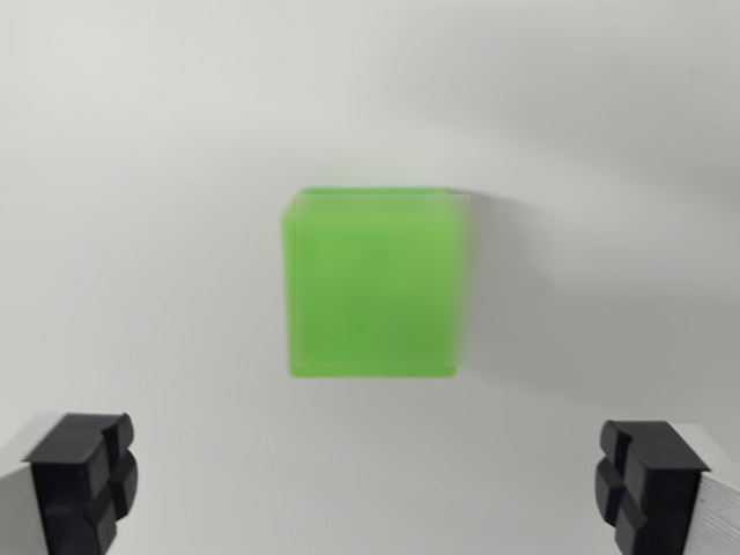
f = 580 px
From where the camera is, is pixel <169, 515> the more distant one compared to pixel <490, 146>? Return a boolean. true
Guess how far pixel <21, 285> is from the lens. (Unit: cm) about 22.7 cm
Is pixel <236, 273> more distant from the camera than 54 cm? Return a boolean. false
